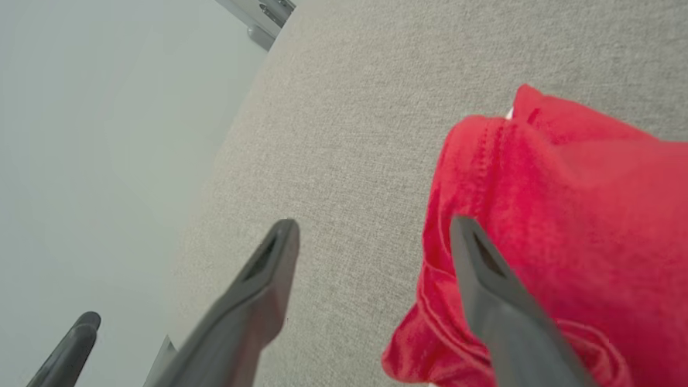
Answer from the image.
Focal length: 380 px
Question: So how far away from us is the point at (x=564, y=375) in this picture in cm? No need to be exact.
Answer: Roughly 6 cm

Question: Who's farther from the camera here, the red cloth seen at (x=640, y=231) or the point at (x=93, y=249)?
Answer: The point at (x=93, y=249)

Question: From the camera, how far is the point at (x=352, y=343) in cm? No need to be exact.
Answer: Roughly 20 cm

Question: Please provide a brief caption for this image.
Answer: Gripper reaching towards crumpled fabric

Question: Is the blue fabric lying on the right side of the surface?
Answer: The fabric is red, not blue.

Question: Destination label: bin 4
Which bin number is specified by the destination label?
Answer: Bin 4

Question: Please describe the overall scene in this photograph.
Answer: A crumpled red cloth lies on a light grey-beige textured surface at the right of the view. Grey gripper fingers extend from the lower edge, with one overlapping the cloth. A smooth, pale area fills the left side of the photograph.

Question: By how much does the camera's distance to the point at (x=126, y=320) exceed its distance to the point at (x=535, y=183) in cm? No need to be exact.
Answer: Roughly 84 cm

